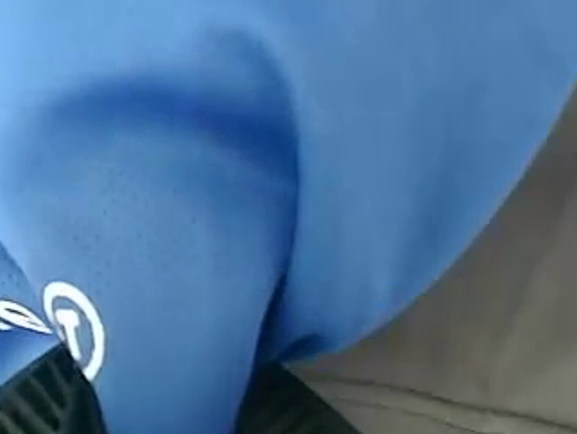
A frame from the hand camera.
Question: What's the z-distance of the spot at [461, 409] from the camera? (in millimetres)
Answer: 218 millimeters

Question: Quick one: depth of the spot at [527, 250]? (in millimetres)
Answer: 208 millimeters

Question: distance from camera to the spot at [552, 158]? (in millimetres)
Answer: 201 millimeters

Question: Quick one: the spot at [298, 425] nearer the lens than the spot at [484, 300]?
Answer: yes

Question: I need to know which of the spot at [479, 382] and the spot at [18, 431] is farther from the camera.
Answer: the spot at [479, 382]

